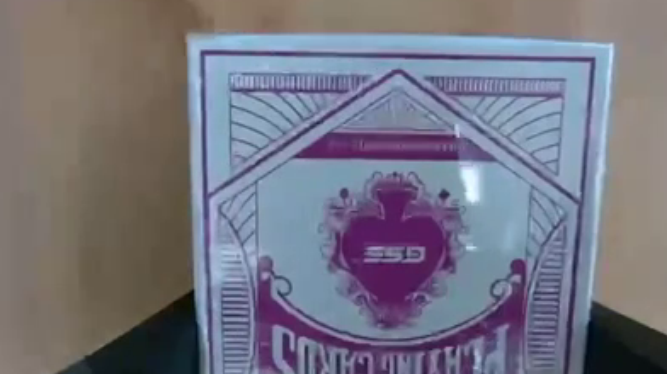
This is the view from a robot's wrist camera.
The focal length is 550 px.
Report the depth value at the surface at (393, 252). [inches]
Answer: 3.3 in
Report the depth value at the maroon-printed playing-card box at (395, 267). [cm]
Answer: 8.5 cm
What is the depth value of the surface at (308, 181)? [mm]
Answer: 83 mm
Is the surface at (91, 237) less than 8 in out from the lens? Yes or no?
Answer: yes
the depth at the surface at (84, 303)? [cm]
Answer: 13.4 cm
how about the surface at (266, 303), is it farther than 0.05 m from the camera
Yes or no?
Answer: yes
